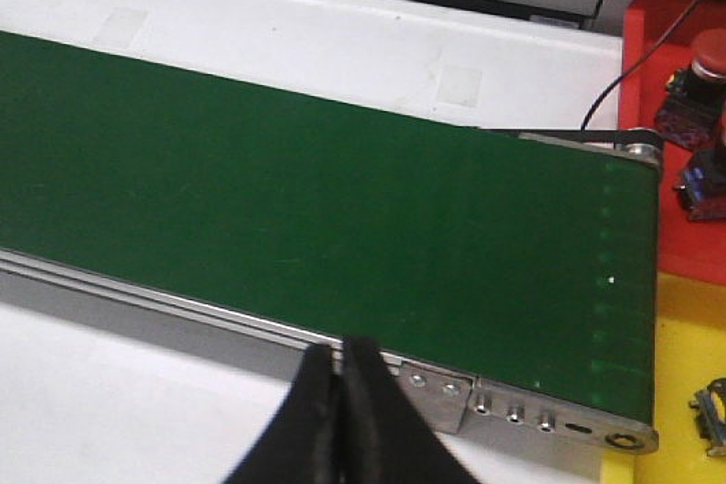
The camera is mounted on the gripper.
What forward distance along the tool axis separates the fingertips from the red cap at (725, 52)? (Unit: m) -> About 0.322m
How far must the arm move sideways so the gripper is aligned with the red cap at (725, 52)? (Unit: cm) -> 23.0cm to the right
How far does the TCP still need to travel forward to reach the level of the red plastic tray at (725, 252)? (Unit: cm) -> About 28.4cm
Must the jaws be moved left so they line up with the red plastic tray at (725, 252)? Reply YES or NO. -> NO
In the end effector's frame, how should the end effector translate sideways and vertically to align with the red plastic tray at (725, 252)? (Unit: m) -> 0.233m to the right, 0.100m down
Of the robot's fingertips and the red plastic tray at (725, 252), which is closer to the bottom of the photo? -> The robot's fingertips
